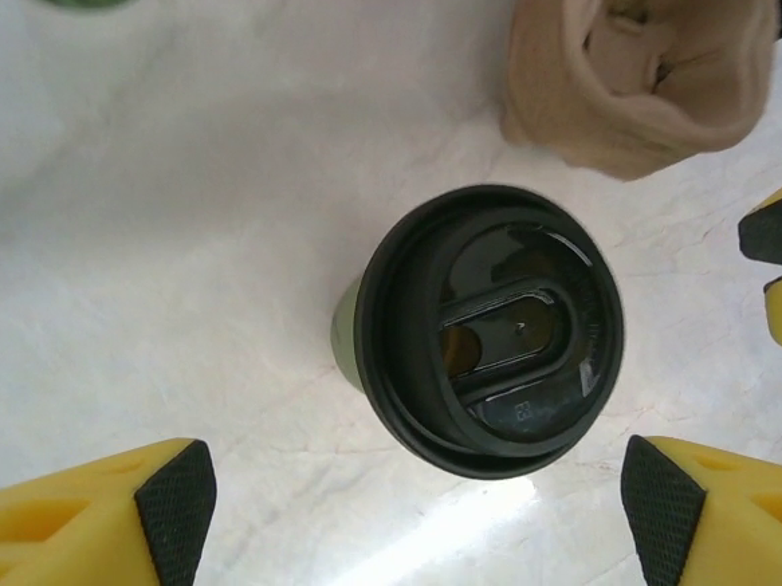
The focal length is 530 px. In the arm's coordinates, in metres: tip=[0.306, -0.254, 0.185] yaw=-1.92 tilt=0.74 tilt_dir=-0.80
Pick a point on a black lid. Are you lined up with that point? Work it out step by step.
Black lid: at (488, 331)
Going straight down, the gripper lands at: (285, 407)
Gap right in the image ≈ 0.039 m
Gap up in the image ≈ 0.028 m
Image right, in the arm's axes = (cos(yaw), sin(yaw)) = (cos(-1.92), sin(-1.92)) = (-0.342, -0.940)
Image up, in the arm's axes = (-sin(yaw), cos(yaw)) = (0.940, -0.342)
Move = gap right × image right + gap up × image up = 0.039 × (-0.342, -0.940) + 0.028 × (0.940, -0.342) = (0.013, -0.046) m
Goal = tip + move = (0.306, -0.254) + (0.013, -0.046) = (0.319, -0.300) m
Distance to move = √(0.013² + (-0.046)²) = 0.048 m
Lined up (within 0.02 m)? 0.048 ≥ 0.02, so no
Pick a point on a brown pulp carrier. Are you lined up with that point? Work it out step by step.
Brown pulp carrier: at (643, 50)
Going straight down, the gripper lands at: (285, 407)
Gap right in the image ≈ 0.164 m
Gap up in the image ≈ 0.178 m
Image right, in the arm's axes = (cos(yaw), sin(yaw)) = (cos(-1.92), sin(-1.92)) = (-0.342, -0.940)
Image up, in the arm's axes = (-sin(yaw), cos(yaw)) = (0.940, -0.342)
Move = gap right × image right + gap up × image up = 0.164 × (-0.342, -0.940) + 0.178 × (0.940, -0.342) = (0.111, -0.215) m
Goal = tip + move = (0.306, -0.254) + (0.111, -0.215) = (0.417, -0.469) m
Distance to move = √(0.111² + (-0.215)²) = 0.242 m
Lined up (within 0.02 m)? 0.242 ≥ 0.02, so no
